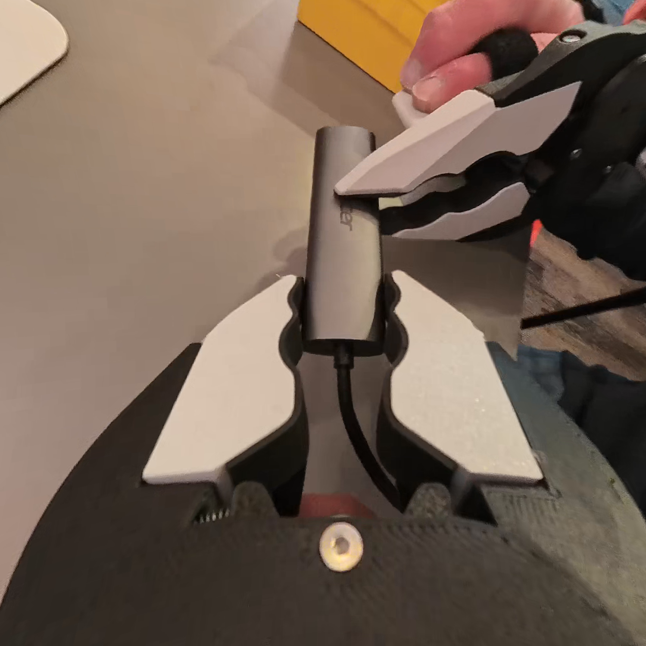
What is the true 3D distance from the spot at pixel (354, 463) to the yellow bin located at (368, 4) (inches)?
Close to 14.8in.

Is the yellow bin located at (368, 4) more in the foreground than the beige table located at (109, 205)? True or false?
false

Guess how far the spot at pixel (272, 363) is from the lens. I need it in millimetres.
Somewhere near 87mm.

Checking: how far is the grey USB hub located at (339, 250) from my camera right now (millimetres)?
Depth: 125mm.

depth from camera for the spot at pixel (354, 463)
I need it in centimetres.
22.9cm or so.

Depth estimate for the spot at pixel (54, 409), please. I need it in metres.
0.186m.

